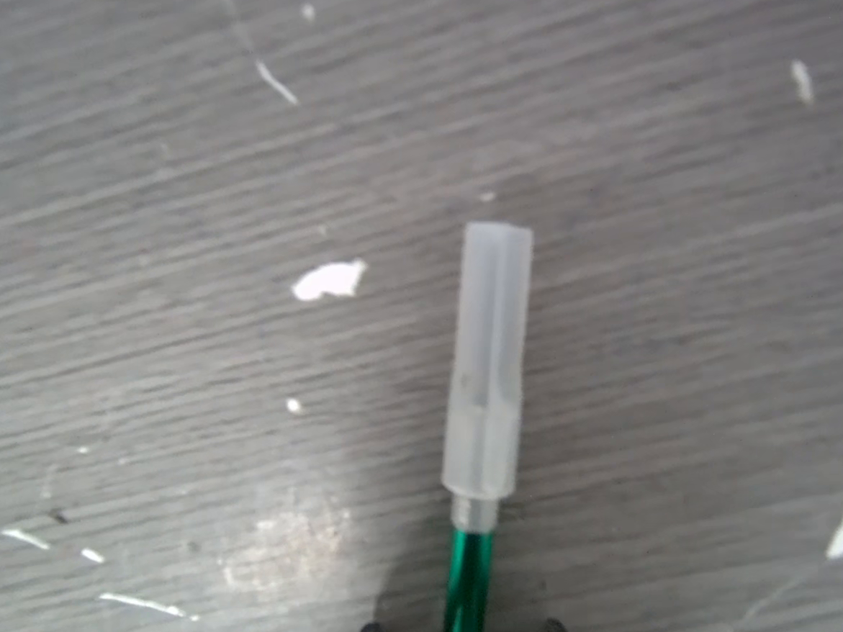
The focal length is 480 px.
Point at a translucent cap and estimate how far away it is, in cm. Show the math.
Position in the image: (483, 402)
Opposite edges: (474, 531), (500, 223)
Size in the image = sqrt((500 - 474)**2 + (531 - 223)**2) = 309 px
Actual size ~ 4.9 cm
Distance = focal length * actual size / size in the image = 480 * 4.9 / 309 = 7.6 cm
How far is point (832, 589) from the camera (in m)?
0.089
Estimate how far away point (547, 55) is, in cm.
7.4
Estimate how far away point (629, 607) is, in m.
0.091
